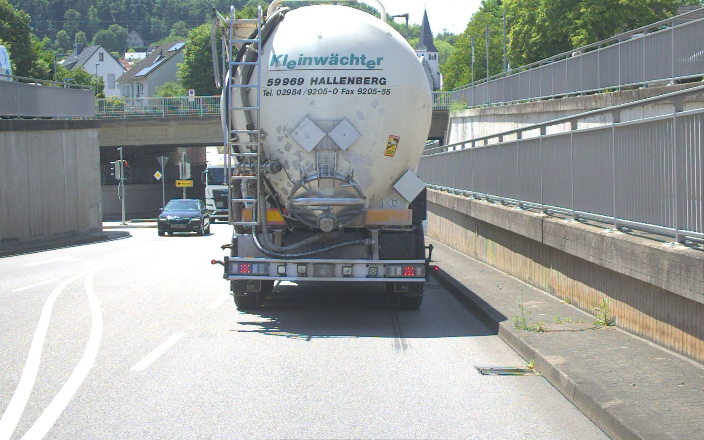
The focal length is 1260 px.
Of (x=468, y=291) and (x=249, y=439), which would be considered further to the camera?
(x=468, y=291)

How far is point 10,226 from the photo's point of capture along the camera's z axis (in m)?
35.6

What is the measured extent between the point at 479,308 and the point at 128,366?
6987 millimetres

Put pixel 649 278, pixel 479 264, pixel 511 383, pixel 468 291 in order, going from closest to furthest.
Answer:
1. pixel 511 383
2. pixel 649 278
3. pixel 468 291
4. pixel 479 264

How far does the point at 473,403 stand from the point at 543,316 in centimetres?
516

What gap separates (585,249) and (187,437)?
773 cm

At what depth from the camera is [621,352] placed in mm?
10995

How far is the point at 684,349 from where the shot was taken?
34.6 feet

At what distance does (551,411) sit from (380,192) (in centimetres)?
585

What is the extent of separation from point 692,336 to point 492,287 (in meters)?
8.62

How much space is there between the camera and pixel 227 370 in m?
11.0

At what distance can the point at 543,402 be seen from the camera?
9.45 metres

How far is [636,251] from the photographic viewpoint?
1196 cm

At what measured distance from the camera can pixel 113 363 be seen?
1130 cm

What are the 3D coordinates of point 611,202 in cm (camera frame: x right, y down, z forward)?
(290, -15, 1391)

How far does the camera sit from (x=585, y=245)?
47.7ft

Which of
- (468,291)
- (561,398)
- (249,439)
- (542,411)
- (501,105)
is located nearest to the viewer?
(249,439)

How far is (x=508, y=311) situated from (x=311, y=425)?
7.04 meters

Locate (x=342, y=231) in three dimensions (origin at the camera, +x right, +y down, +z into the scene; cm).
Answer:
(-8, 18, 1410)

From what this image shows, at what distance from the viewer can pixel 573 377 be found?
976cm

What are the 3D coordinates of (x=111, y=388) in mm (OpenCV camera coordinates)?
(-1903, 1369, 10043)

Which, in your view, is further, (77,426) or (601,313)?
(601,313)

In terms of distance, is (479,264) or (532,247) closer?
(532,247)
